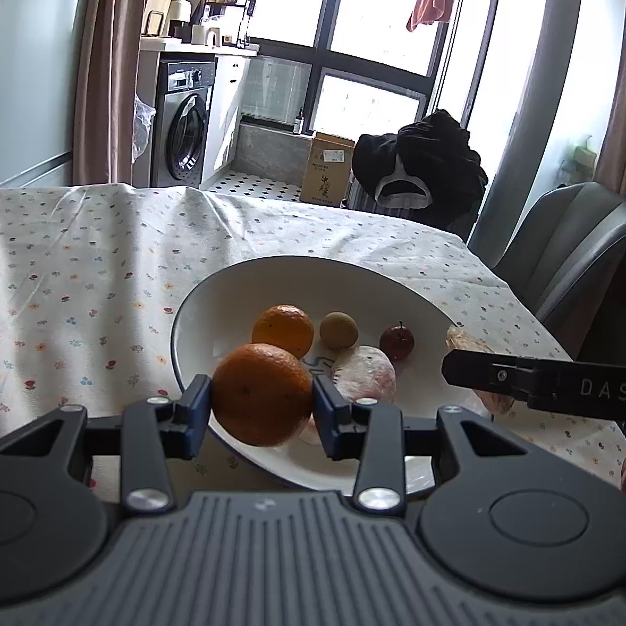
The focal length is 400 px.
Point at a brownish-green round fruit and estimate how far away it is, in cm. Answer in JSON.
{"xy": [338, 330], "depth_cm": 26.8}
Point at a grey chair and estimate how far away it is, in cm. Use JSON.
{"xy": [571, 249], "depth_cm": 85.4}
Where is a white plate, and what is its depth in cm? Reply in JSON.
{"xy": [215, 297], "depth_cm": 25.9}
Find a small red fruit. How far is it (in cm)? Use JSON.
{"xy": [397, 342], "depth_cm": 26.9}
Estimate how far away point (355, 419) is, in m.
0.099
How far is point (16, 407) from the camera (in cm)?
18.3
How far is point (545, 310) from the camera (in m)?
0.806
